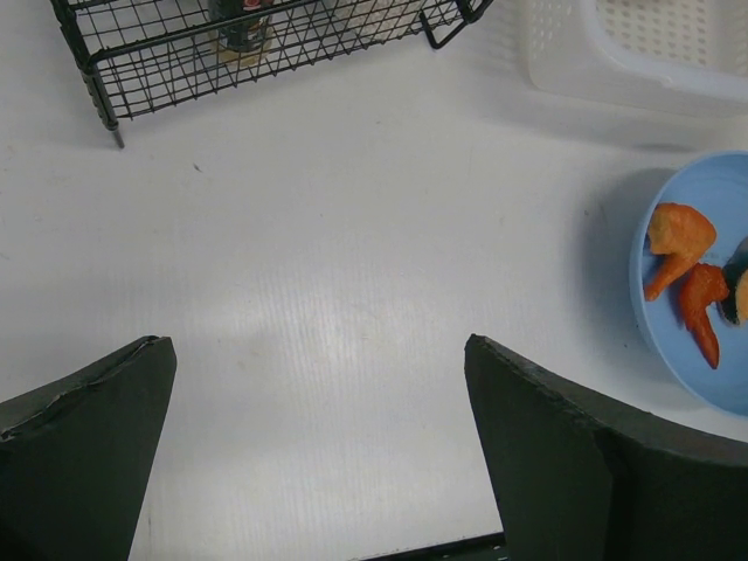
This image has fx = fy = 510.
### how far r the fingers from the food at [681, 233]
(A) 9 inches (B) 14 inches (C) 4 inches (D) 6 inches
(B)

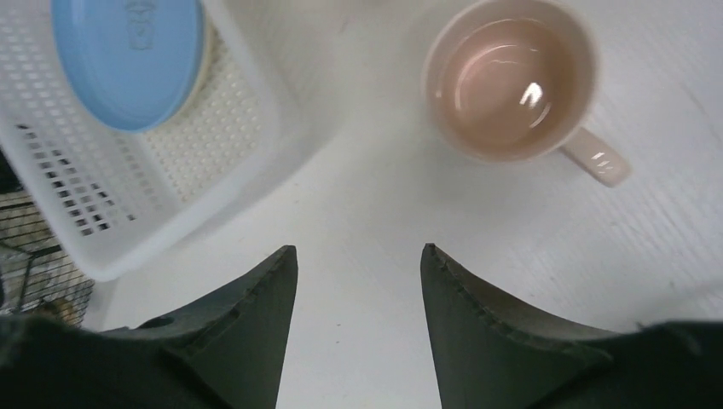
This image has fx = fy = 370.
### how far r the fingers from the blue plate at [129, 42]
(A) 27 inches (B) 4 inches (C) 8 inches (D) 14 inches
(D)

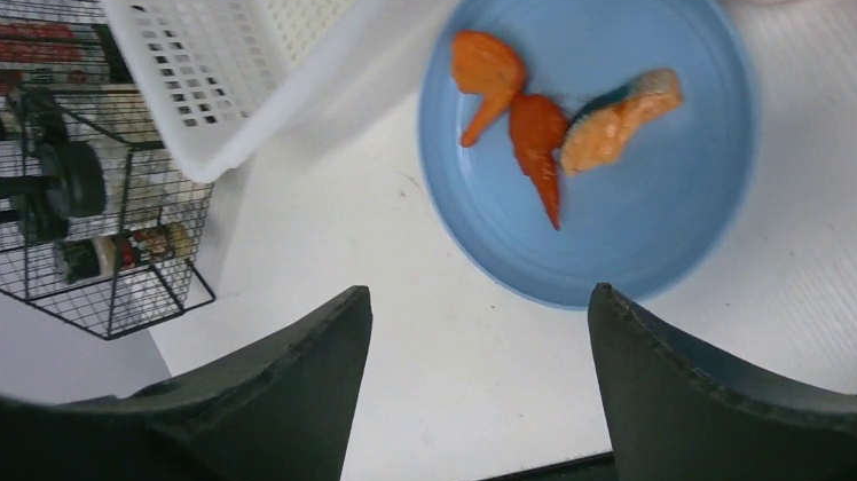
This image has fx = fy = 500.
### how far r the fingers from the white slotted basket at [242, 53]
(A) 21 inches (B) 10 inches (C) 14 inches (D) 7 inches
(C)

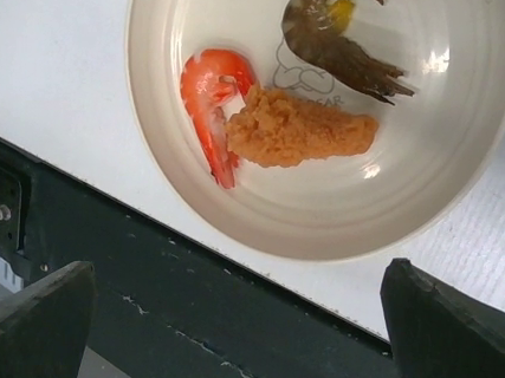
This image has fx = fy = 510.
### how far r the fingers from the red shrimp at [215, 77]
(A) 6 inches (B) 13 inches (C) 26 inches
(A)

